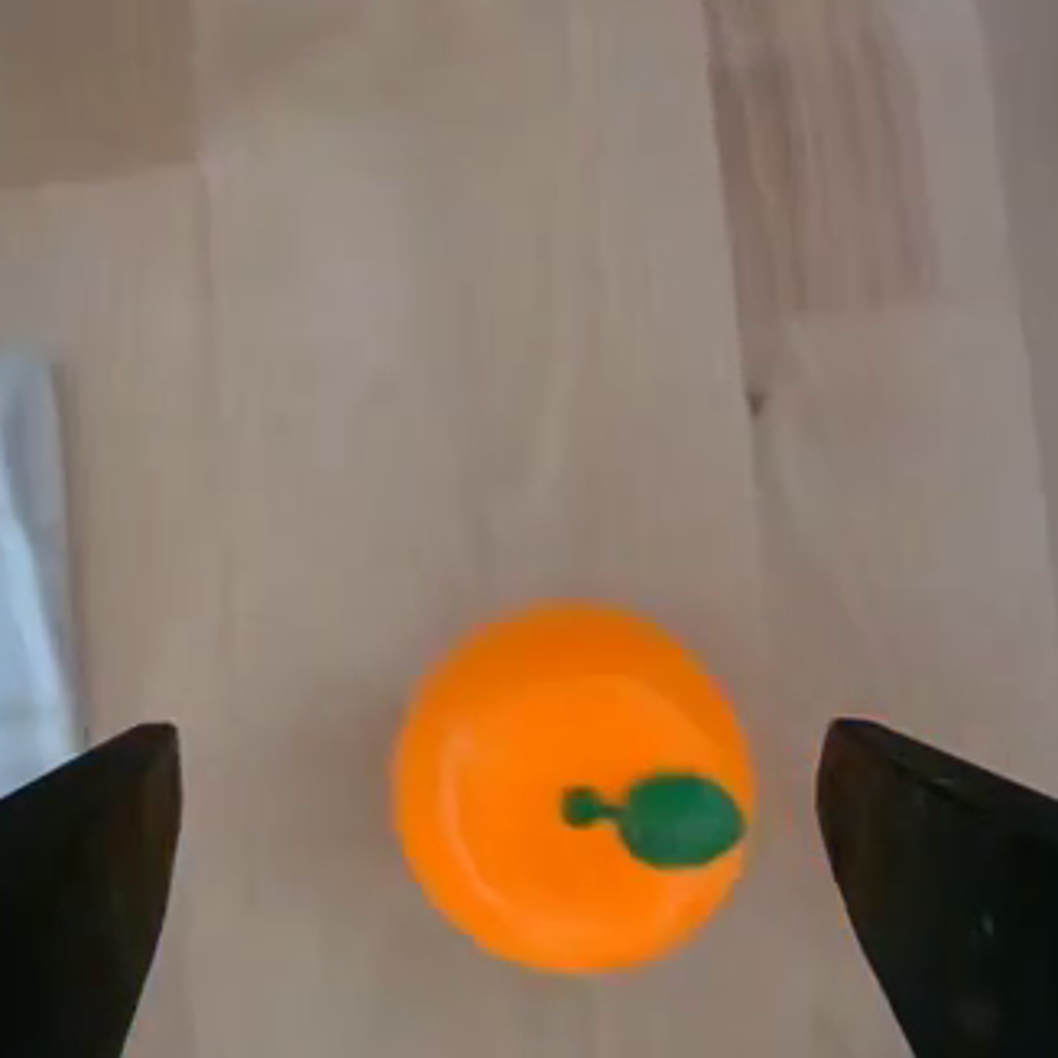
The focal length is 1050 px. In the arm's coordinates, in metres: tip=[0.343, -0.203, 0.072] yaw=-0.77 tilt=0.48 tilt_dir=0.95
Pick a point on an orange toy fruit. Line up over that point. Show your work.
Orange toy fruit: at (569, 767)
Spot straight below the gripper: (475, 767)
Offset right in the picture ≈ 0.012 m
Offset up in the picture ≈ 0.001 m
Picture right, in the arm's axes = (cos(yaw), sin(yaw)) = (cos(-0.77), sin(-0.77)) = (0.718, -0.696)
Picture up, in the arm's axes = (-sin(yaw), cos(yaw)) = (0.696, 0.718)
Move = offset right · picture right + offset up · picture up = 0.012 · (0.718, -0.696) + 0.001 · (0.696, 0.718) = (0.009, -0.008) m
Target = tip + move = (0.343, -0.203) + (0.009, -0.008) = (0.352, -0.211) m
Distance to move = √(0.009² + (-0.008)²) = 0.012 m
Lined up before moving (within 0.02 m)? 0.012 < 0.02, so yes
